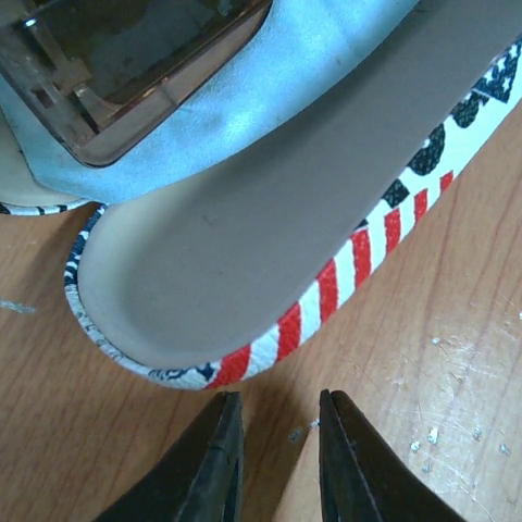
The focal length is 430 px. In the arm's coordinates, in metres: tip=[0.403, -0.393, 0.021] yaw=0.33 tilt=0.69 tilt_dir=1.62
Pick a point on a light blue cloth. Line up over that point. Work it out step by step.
Light blue cloth: pixel (289, 76)
Going straight down, the gripper lands at: (274, 414)
Gap right in the image ≈ 0.001 m
Gap up in the image ≈ 0.079 m
Image right, in the arm's axes = (cos(yaw), sin(yaw)) = (cos(0.33), sin(0.33)) = (0.946, 0.324)
Image up, in the arm's axes = (-sin(yaw), cos(yaw)) = (-0.324, 0.946)
Move = gap right · image right + gap up · image up = 0.001 · (0.946, 0.324) + 0.079 · (-0.324, 0.946) = (-0.025, 0.075) m
Target = tip + move = (0.403, -0.393) + (-0.025, 0.075) = (0.378, -0.318) m
Length of the move = √((-0.025)² + 0.075²) = 0.079 m
Lined up before moving (within 0.02 m)? 0.079 ≥ 0.02, so no
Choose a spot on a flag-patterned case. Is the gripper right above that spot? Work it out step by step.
Flag-patterned case: pixel (360, 256)
Going straight down, the gripper lands at: (274, 414)
Gap right in the image ≈ 0.004 m
Gap up in the image ≈ 0.027 m
Image right, in the arm's axes = (cos(yaw), sin(yaw)) = (cos(0.33), sin(0.33)) = (0.946, 0.324)
Image up, in the arm's axes = (-sin(yaw), cos(yaw)) = (-0.324, 0.946)
Move = gap right · image right + gap up · image up = 0.004 · (0.946, 0.324) + 0.027 · (-0.324, 0.946) = (-0.005, 0.027) m
Target = tip + move = (0.403, -0.393) + (-0.005, 0.027) = (0.398, -0.366) m
Length of the move = √((-0.005)² + 0.027²) = 0.027 m
Lined up (within 0.02 m)? 0.027 ≥ 0.02, so no
